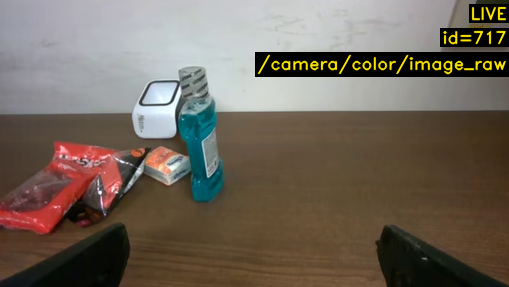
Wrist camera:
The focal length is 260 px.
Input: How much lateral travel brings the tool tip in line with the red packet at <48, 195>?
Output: 273 millimetres to the left
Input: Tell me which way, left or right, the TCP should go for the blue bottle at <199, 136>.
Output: left
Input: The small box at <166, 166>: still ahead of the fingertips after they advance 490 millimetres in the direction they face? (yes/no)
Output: no
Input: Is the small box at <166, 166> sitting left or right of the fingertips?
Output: left
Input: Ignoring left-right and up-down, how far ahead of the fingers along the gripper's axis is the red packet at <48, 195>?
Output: roughly 208 millimetres
